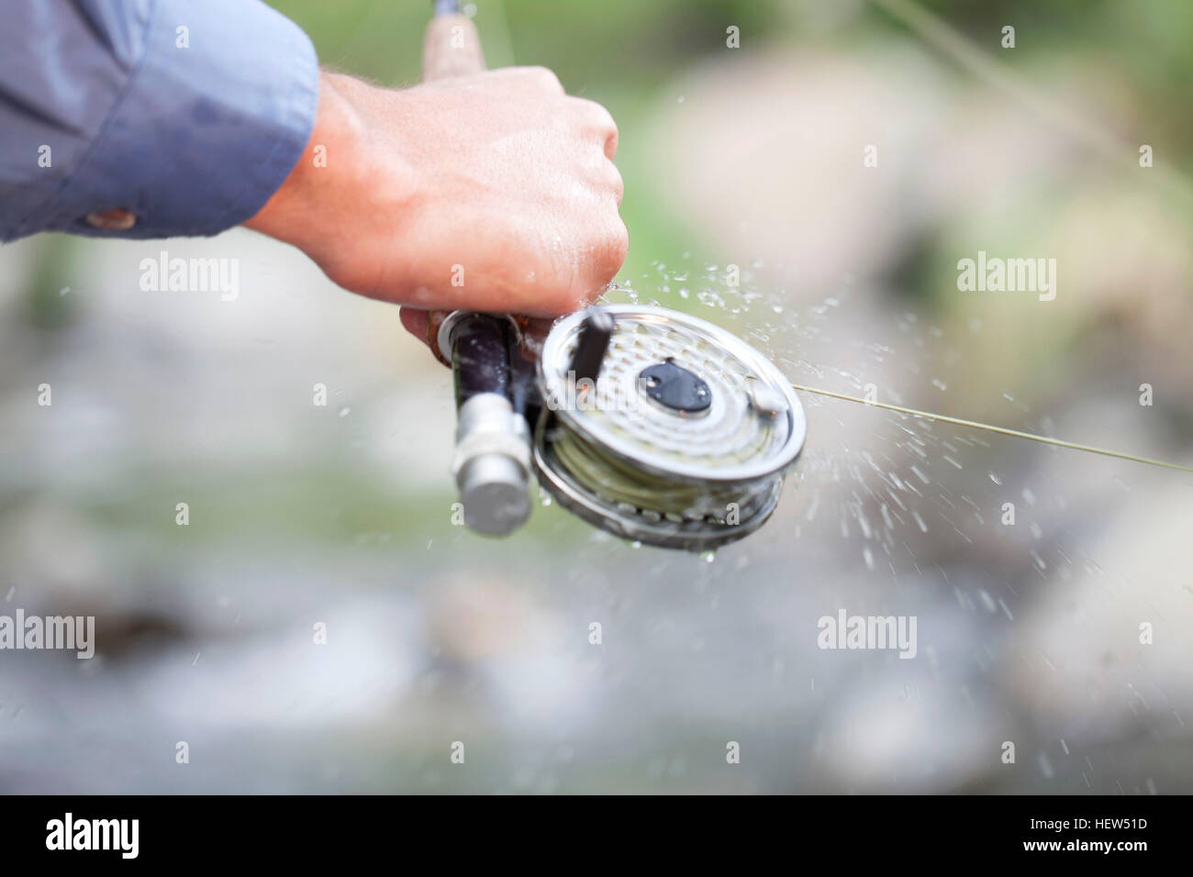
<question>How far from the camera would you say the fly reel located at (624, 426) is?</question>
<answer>About 45.4 cm.</answer>
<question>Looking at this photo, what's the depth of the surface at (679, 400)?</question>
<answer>Close to 46.5 cm.</answer>
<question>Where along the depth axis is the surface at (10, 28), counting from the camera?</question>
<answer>I'd estimate 40.4 cm.</answer>
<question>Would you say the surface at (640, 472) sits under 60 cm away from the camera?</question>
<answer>Yes.</answer>
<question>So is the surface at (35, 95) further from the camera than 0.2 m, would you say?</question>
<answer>Yes.</answer>
